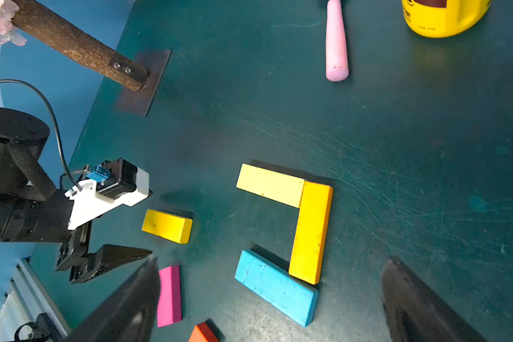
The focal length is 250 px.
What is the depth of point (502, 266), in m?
0.188
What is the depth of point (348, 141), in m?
0.279
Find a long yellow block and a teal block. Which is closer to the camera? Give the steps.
Long yellow block: at (168, 226), depth: about 36.6 cm
Teal block: at (291, 295), depth: about 24.7 cm
Compare the depths: 24.7 < 36.6
Answer: teal block
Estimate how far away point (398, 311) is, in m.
0.086
